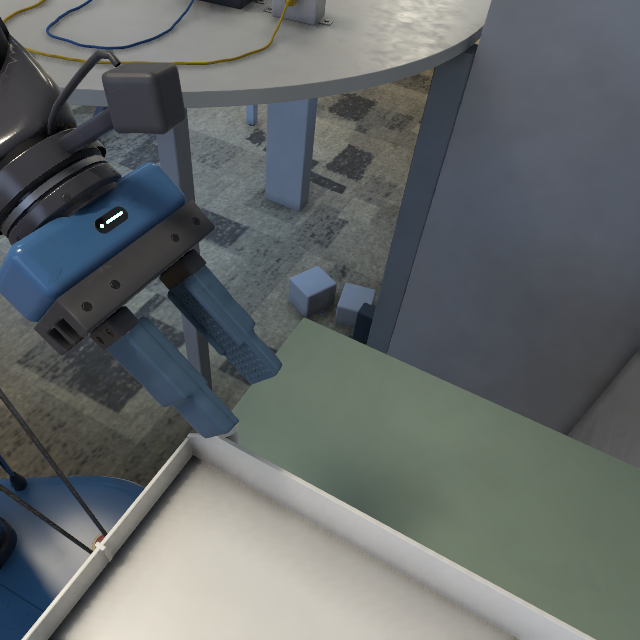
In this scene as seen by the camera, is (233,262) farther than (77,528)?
Yes

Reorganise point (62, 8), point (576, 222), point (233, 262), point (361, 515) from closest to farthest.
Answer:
point (361, 515) → point (62, 8) → point (576, 222) → point (233, 262)

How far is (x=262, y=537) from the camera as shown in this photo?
0.355 m

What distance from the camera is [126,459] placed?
4.892 ft

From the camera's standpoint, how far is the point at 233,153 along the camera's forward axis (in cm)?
258.8

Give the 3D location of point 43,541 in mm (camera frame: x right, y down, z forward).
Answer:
(-549, 440, 1072)

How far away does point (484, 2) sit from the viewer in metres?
1.162

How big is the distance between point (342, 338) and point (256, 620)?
0.508 metres

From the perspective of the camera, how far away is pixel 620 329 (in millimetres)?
1248

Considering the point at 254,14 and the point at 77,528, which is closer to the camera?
the point at 254,14

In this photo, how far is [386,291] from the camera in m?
1.517

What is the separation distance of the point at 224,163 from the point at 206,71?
1.770 meters

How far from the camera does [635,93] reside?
3.087 feet

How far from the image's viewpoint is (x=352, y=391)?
0.739m

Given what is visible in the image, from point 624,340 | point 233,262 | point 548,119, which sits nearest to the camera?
point 548,119

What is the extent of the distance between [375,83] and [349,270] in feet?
4.052

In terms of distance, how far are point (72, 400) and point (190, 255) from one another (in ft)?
4.882

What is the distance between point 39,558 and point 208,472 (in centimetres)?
88.9

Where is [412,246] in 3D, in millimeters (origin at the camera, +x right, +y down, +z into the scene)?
(236, -187, 1375)

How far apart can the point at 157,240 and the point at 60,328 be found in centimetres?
6.3

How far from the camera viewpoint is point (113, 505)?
1133mm

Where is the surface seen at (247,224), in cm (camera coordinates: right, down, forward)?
(-30.0, -39.5, 223.5)

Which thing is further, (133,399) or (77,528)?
(133,399)
